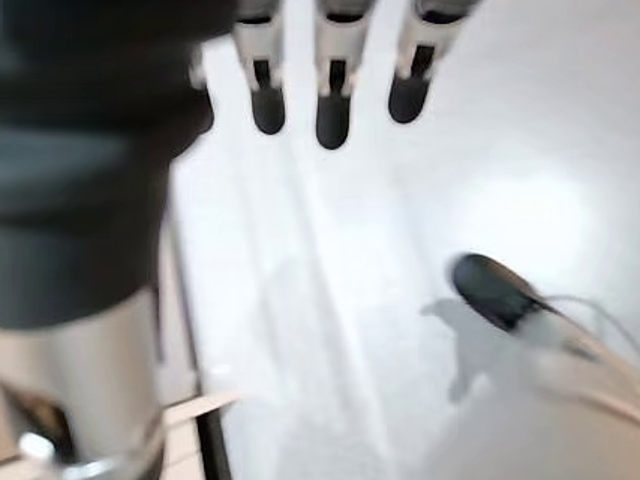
The z-distance from the camera to the surface at (403, 143) is 30.2 in.
The surface at (267, 323) lies at roughly 33.0 in from the camera.
The estimated depth of the surface at (354, 416) from the camera is 29.1 in.
